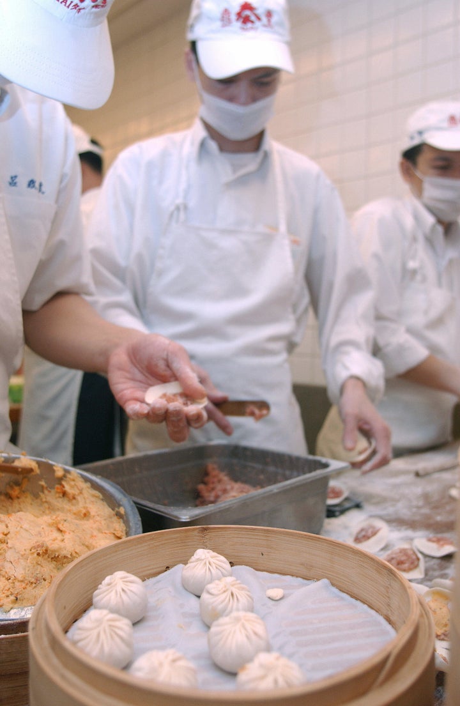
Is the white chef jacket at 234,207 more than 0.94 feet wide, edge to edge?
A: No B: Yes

B: Yes

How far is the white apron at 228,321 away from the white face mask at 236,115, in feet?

1 foot

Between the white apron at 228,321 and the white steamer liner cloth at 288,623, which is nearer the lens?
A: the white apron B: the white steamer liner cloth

B: the white steamer liner cloth

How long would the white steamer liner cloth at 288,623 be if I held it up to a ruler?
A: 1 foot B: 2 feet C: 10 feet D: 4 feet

A: 1 foot

